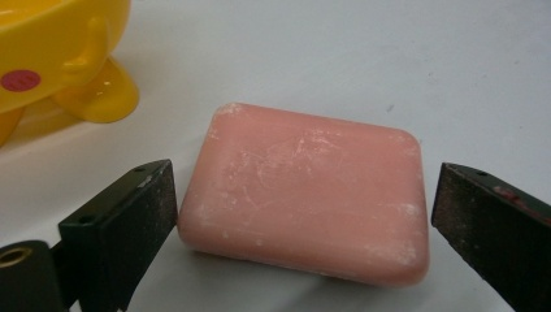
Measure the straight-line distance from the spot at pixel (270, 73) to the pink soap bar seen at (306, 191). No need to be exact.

approximately 0.08 meters

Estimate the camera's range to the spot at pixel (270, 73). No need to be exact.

approximately 0.15 meters

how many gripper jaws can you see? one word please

two

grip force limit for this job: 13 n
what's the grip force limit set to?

the grip force limit is 13 n.

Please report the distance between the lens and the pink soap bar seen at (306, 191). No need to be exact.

approximately 0.09 meters

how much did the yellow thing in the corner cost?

i can't tell its price from a photo.

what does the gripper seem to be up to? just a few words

picking up or releasing a pink bar

